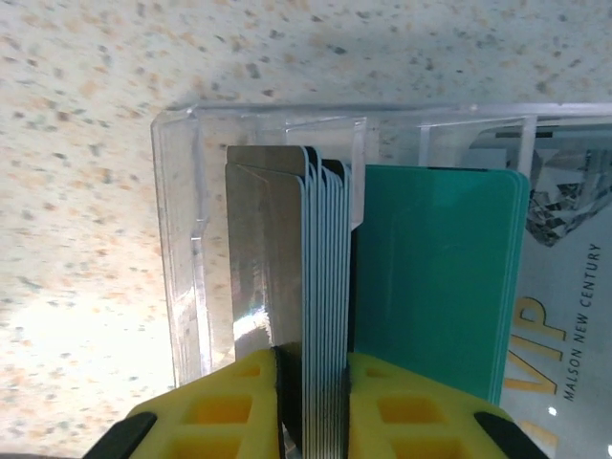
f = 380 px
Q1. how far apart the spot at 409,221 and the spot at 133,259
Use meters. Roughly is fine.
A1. 0.09 m

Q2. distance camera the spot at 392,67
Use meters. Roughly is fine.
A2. 0.12 m

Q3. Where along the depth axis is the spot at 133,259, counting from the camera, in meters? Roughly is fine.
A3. 0.12 m

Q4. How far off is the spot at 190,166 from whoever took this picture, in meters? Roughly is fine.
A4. 0.12 m

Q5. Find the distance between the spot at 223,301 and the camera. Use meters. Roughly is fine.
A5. 0.13 m

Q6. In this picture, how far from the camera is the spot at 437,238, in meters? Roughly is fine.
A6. 0.08 m

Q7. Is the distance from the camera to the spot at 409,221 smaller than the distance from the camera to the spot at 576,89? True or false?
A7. true

